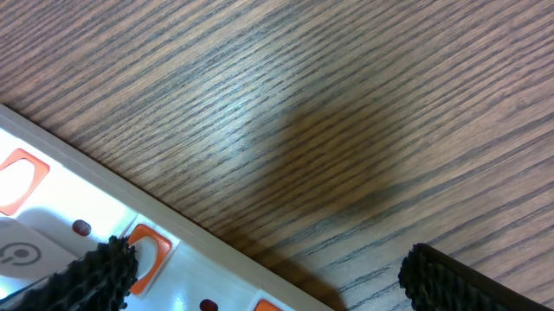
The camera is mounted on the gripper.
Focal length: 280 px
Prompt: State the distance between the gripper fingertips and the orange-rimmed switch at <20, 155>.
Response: 4.0 in

